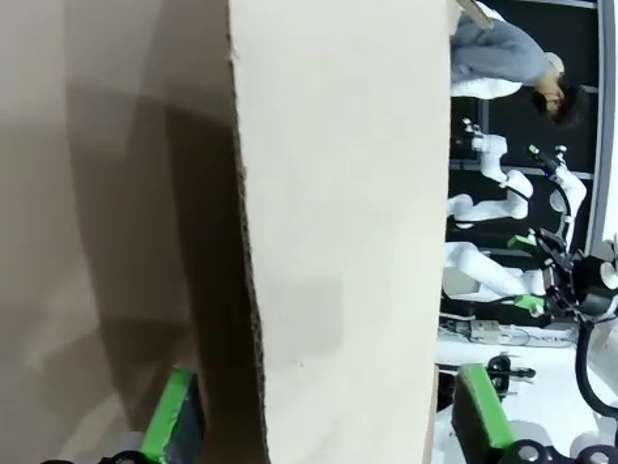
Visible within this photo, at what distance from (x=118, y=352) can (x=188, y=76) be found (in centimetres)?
10.9

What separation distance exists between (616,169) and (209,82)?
180.43 inches

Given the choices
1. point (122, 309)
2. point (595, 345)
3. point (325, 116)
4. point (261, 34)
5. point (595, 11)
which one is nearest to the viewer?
point (261, 34)

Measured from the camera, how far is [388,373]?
189 millimetres

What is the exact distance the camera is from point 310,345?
5.51 inches

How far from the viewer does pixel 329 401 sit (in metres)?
0.15

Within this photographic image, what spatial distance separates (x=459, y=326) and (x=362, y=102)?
5.20m

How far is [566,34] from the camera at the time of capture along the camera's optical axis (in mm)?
3674

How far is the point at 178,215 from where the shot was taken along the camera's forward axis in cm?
18.3

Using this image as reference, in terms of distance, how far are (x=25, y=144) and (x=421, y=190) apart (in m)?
0.14

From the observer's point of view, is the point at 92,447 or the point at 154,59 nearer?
the point at 92,447

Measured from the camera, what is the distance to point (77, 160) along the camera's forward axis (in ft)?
0.42

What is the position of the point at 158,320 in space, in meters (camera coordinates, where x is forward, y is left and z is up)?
(0.172, 0.057, -0.034)

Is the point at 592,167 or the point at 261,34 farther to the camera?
the point at 592,167

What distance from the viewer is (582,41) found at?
3636mm

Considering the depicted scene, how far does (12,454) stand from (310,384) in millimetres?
93

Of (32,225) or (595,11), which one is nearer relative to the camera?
(32,225)

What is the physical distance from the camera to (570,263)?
0.62m

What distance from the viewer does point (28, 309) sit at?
112 millimetres

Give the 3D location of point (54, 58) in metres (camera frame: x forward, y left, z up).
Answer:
(0.113, 0.071, 0.049)

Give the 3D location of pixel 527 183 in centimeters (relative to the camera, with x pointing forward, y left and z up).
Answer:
(231.8, -115.2, 26.3)

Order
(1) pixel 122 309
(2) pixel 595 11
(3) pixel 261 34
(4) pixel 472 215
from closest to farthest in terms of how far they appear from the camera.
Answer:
(3) pixel 261 34, (1) pixel 122 309, (4) pixel 472 215, (2) pixel 595 11

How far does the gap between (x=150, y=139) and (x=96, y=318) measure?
0.07 m
